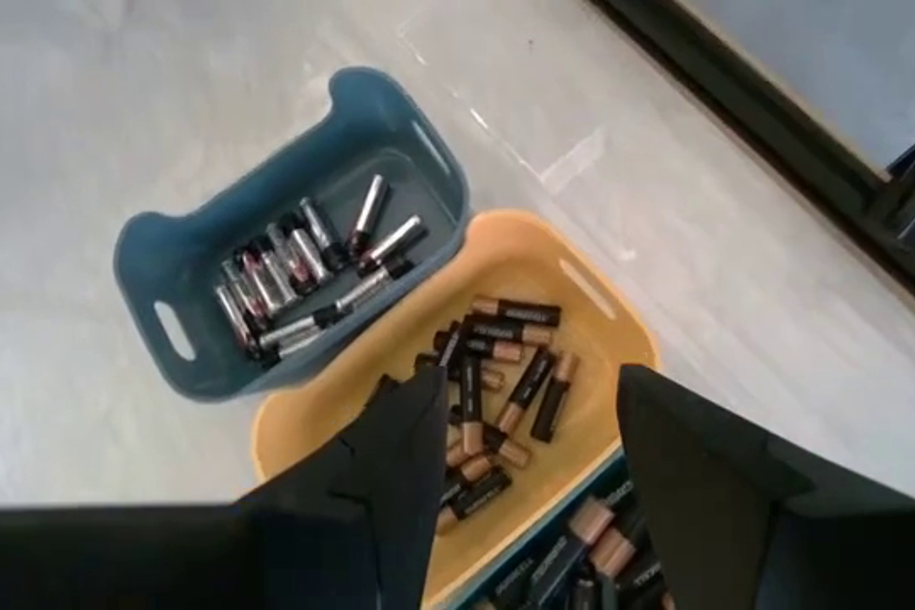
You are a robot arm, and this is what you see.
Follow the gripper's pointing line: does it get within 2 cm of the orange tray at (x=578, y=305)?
No
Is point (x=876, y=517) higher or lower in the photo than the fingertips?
Lower
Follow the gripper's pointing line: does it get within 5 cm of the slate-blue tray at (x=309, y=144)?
No
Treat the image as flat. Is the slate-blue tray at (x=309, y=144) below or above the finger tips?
Above
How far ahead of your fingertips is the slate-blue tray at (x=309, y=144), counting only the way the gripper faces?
19.4 cm
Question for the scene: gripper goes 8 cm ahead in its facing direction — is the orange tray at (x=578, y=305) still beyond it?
Yes
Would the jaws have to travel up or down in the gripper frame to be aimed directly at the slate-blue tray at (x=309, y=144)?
Up
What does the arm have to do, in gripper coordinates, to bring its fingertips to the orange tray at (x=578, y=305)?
Right 3.5 cm, down 3.4 cm and forward 14.4 cm
